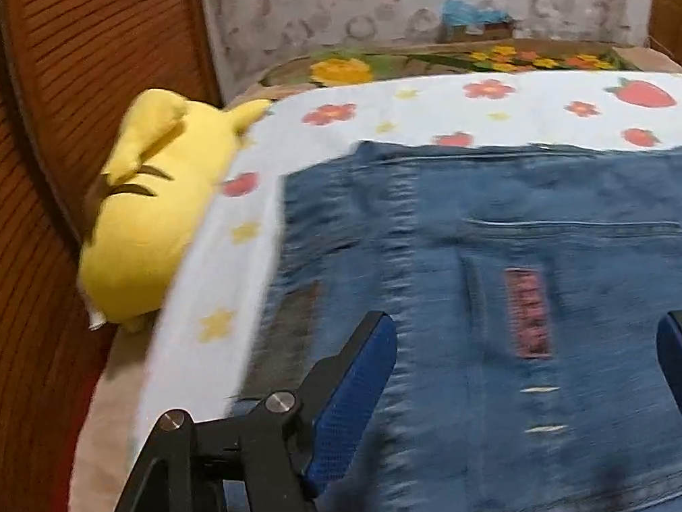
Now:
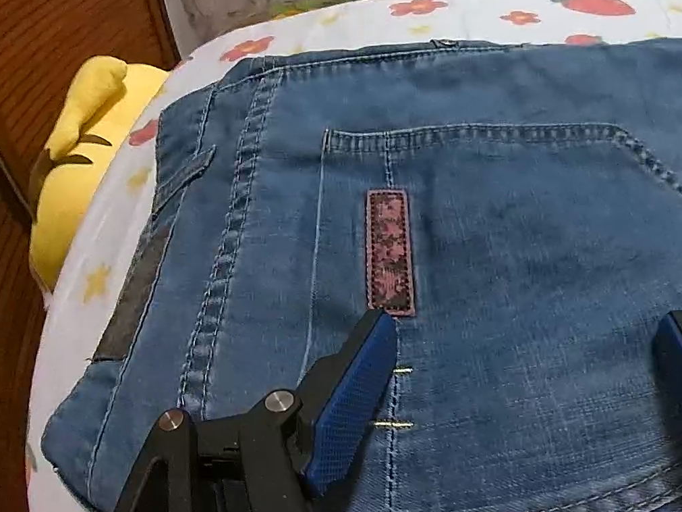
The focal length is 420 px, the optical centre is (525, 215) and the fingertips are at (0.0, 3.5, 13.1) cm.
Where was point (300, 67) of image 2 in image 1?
[428, 159]
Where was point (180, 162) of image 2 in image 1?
[313, 228]
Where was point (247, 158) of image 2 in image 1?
[400, 237]
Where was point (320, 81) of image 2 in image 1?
[448, 174]
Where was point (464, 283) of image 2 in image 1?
[586, 336]
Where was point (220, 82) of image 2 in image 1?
[347, 160]
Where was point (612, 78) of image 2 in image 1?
[673, 183]
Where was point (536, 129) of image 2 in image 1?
[622, 227]
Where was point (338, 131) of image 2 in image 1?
[472, 219]
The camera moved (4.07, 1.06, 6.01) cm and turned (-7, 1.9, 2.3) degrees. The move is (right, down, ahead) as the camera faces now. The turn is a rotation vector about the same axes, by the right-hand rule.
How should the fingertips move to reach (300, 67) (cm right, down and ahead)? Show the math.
In image 1: (428, 159)
Lens distortion: too large to triangulate
Depth ≈ 17.1 cm
Right of the camera ≈ -10.8 cm
Down from the camera ≈ -7.1 cm
Offset = (right, down, depth) − fingertips = (-10.8, -7.1, 17.1) − (0.0, 3.5, 13.1) = (-10.8, -10.6, 4.0) cm
Between the fingers? no
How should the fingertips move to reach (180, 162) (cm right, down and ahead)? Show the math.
In image 1: (313, 228)
Lens distortion: too large to triangulate
Depth ≈ 14.7 cm
Right of the camera ≈ -16.3 cm
Down from the camera ≈ -2.5 cm
Offset = (right, down, depth) − fingertips = (-16.3, -2.5, 14.7) − (0.0, 3.5, 13.1) = (-16.3, -6.0, 1.6) cm
Between the fingers? no
